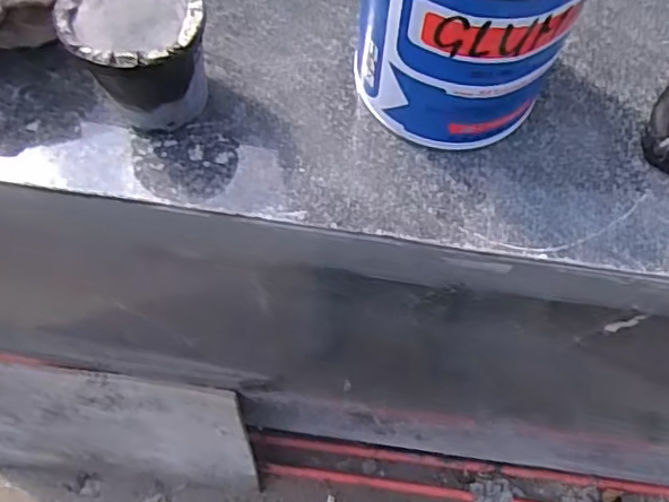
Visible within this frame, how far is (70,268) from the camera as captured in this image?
1478mm

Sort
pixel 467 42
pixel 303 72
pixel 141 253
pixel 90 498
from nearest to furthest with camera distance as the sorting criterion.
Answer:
1. pixel 467 42
2. pixel 303 72
3. pixel 90 498
4. pixel 141 253

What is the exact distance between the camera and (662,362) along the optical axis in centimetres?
142.5

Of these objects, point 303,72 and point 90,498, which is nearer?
point 303,72

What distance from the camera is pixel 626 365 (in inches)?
56.35

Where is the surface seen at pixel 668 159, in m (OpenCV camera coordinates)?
(0.176, -0.048, 0.332)

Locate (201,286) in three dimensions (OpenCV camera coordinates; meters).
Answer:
(-0.307, 0.080, 1.536)

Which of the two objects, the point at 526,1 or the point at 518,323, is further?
the point at 518,323

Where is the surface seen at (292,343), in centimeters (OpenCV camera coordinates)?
(-9.2, 20.4, 147.8)

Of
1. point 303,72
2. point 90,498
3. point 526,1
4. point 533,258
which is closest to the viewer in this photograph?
point 526,1

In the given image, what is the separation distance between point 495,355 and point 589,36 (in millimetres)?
1140

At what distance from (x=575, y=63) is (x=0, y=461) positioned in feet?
4.504

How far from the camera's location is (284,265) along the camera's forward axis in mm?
1504

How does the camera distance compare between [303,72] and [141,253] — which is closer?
[303,72]

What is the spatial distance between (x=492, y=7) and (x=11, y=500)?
1484 millimetres

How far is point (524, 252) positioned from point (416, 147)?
0.260 ft

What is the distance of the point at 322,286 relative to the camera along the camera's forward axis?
147.3cm

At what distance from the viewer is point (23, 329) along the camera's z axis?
1.423 metres

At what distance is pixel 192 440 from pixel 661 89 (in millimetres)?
965

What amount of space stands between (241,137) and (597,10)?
226 mm

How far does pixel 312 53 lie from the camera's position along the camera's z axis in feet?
1.205

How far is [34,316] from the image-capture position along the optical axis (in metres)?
1.418

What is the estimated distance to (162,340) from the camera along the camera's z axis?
1.524m
